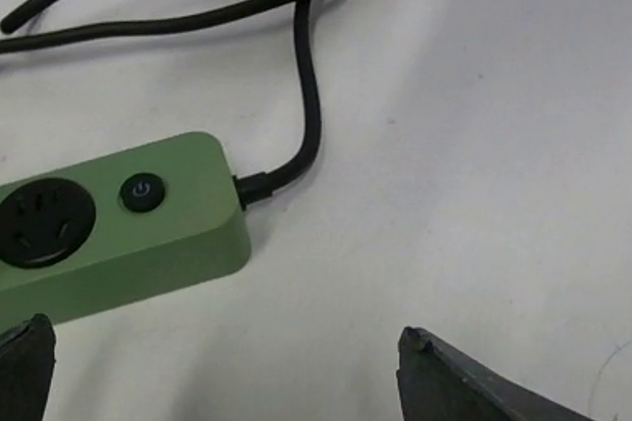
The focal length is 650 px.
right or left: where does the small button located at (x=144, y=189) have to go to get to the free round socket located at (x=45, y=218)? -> left
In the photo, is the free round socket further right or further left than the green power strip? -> left
